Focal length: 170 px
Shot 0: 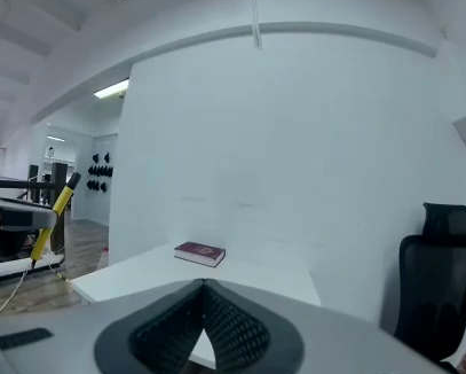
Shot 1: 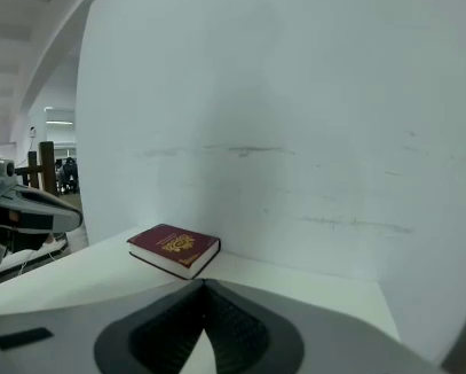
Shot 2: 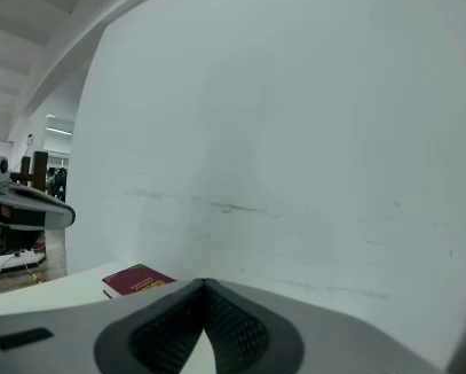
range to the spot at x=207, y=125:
46.4 centimeters
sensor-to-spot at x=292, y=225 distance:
38.2 centimeters
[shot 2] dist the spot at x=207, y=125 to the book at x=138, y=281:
48.3 centimeters
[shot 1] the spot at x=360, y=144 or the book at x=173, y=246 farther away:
The book at x=173, y=246
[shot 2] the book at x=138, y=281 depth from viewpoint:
40.1 centimeters
